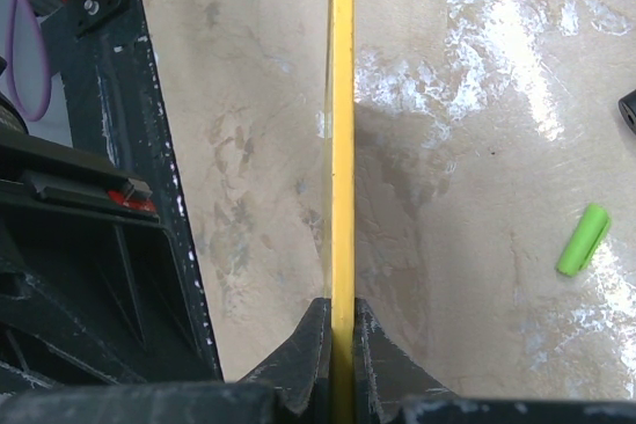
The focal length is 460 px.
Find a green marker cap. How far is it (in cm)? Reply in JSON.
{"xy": [582, 239], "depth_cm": 25.5}
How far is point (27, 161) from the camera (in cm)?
13.6
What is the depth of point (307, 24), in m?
0.347
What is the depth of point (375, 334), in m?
0.107
